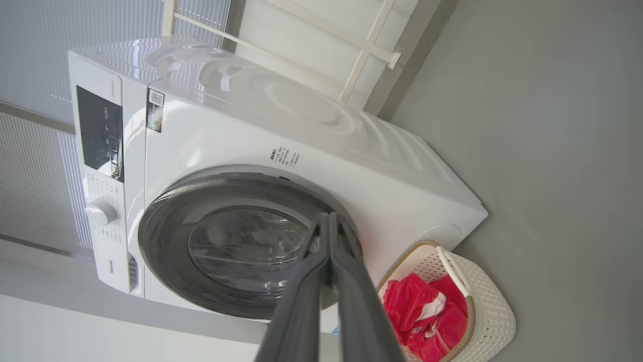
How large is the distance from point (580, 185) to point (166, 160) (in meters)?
0.709

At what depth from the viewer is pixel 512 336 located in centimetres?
37.5

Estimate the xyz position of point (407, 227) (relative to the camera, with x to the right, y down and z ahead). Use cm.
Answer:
(18.1, 9.9, 50.2)

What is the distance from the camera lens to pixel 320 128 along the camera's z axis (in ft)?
1.627

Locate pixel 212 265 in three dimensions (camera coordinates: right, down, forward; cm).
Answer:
(-25.3, 20.7, 58.4)

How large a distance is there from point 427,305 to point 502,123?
46.2 centimetres

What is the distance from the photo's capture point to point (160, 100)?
378 mm

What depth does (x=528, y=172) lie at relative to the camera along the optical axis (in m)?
0.495

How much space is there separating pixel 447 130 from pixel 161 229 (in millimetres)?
819

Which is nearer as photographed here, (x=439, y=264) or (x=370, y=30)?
(x=439, y=264)

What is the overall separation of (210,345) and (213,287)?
1.113m

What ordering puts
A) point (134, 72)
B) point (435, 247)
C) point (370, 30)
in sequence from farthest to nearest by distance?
point (370, 30), point (435, 247), point (134, 72)

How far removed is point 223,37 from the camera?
106.2 centimetres

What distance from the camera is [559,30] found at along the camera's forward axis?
19.41 inches

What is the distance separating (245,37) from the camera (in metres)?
1.058

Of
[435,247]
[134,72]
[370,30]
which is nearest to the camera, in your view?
[134,72]

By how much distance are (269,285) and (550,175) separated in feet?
2.177

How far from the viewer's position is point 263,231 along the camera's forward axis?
0.558 m

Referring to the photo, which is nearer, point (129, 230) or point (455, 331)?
point (455, 331)

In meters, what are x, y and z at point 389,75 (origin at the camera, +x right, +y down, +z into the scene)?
(0.321, -0.473, 1.128)

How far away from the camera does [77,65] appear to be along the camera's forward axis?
1.153ft

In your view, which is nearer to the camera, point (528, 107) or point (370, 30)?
point (528, 107)

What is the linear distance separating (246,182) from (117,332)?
172.9 cm
